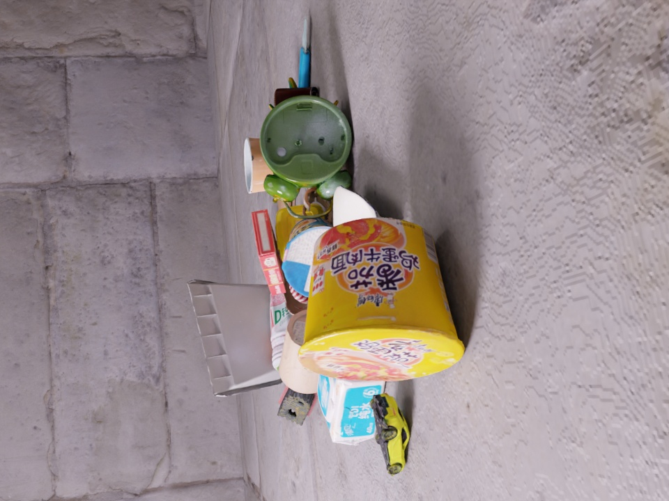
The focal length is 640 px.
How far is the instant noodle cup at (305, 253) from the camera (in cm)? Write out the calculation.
Edges: (320, 218), (297, 293)
True size ≈ 10.6 cm
Apparent size = sqrt((320 - 297)^2 + (293 - 218)^2) = 78 px
Distance from the camera = focal length * true size / apparent size = 640 * 10.6 / 78 = 87.0 cm
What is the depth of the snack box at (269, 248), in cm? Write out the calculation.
Edges: (257, 210), (277, 294)
True size ≈ 13.1 cm
Apparent size = sqrt((277 - 257)^2 + (294 - 210)^2) = 86 px
Distance from the camera = focal length * true size / apparent size = 640 * 13.1 / 86 = 97.5 cm
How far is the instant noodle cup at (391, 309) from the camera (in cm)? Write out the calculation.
Edges: (299, 348), (464, 347)
True size ≈ 14.4 cm
Apparent size = sqrt((464 - 299)^2 + (348 - 347)^2) = 165 px
Distance from the camera = focal length * true size / apparent size = 640 * 14.4 / 165 = 55.9 cm
